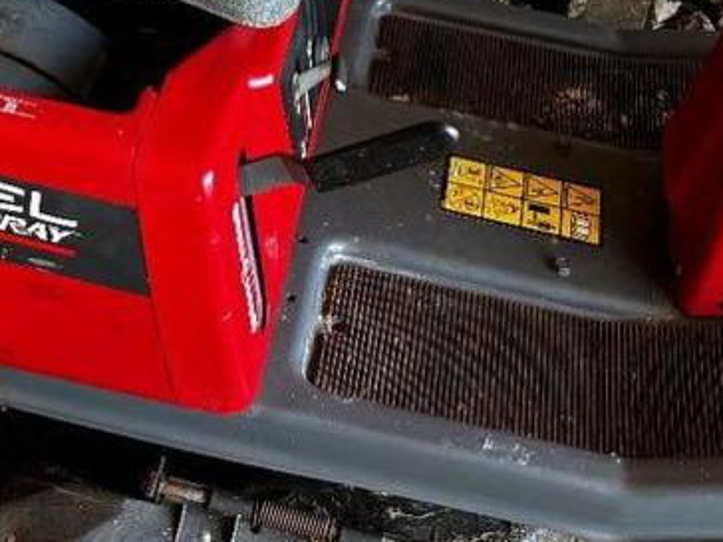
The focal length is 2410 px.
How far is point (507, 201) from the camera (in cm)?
179.7
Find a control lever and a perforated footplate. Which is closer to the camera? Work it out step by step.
Control lever: pixel (354, 161), depth ≈ 148.4 cm
Perforated footplate: pixel (670, 374), depth ≈ 168.6 cm
Comparison: 148.4 < 168.6
Closer: control lever
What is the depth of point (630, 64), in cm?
195.6
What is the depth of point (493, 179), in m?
1.816
